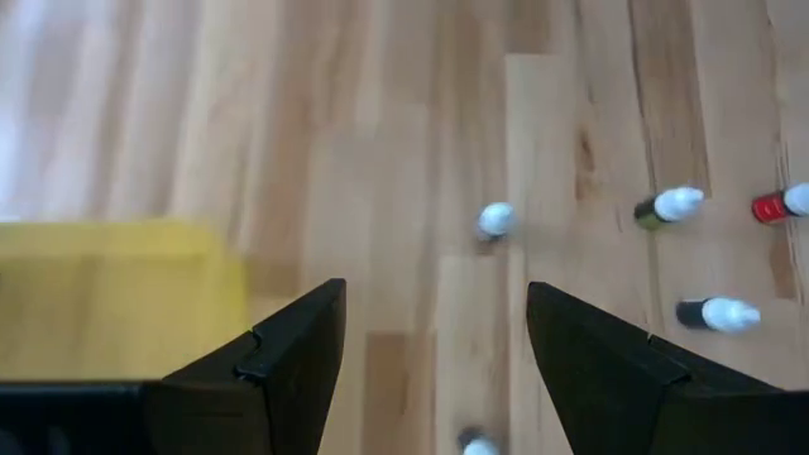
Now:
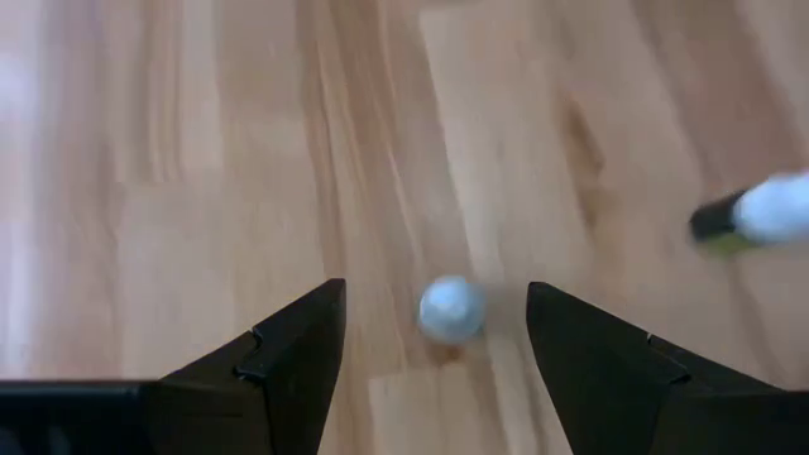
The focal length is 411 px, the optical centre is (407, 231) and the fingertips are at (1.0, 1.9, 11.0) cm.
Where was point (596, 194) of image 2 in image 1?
[587, 182]
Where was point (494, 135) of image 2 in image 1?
[536, 138]
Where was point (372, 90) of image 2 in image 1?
[470, 99]
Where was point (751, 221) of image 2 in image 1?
[659, 208]
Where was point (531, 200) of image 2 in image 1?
[549, 179]
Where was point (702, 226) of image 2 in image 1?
[639, 210]
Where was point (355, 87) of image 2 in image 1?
[461, 96]
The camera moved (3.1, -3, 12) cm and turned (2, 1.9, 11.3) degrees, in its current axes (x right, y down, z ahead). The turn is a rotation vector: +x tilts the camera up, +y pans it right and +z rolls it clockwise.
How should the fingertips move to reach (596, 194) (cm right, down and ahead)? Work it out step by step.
In image 1: (587, 182)
Lens distortion: small
Without the rotation = (587, 182) rotated by (-2, -1.9, -11.3) degrees = (559, 165)
Disparity in x = 559 - 596 = -37 px
Pixels from centre = 559 - 407 = 152 px
Depth = (focal length * move right - pixels from centre * move ahead) / disparity = (411 * 3.1 - 152 * 12) / (-37) = (1274.1 - 1824) / (-37) = -549.9 / (-37) = 14.9 cm
Right of the camera = (x - centre x) * depth / focal length = (596 - 407) * 14.9 / 411 = 6.9 cm
Down from the camera = (y - centre y) * depth / focal length = (194 - 231) * 14.9 / 411 = -1.3 cm
Offset = (right, down, depth) - fingertips = (6.9, -1.3, 14.9) - (1.0, 1.9, 11.0) = (5.9, -3.2, 3.9) cm
Between the fingers? no
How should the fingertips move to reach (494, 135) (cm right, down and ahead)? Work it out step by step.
In image 1: (536, 138)
Lens distortion: small
Without the rotation = (536, 138) rotated by (-2, -1.9, -11.3) degrees = (501, 132)
Disparity in x = 501 - 494 = 7 px, too small to triangulate
Depth ~ 15.9 cm
Right of the camera = (x - centre x) * depth / focal length = (494 - 407) * 15.9 / 411 = 3.4 cm
Down from the camera = (y - centre y) * depth / focal length = (135 - 231) * 15.9 / 411 = -3.7 cm
Offset = (right, down, depth) - fingertips = (3.4, -3.7, 15.9) - (1.0, 1.9, 11.0) = (2.4, -5.6, 4.9) cm
Between the fingers? no
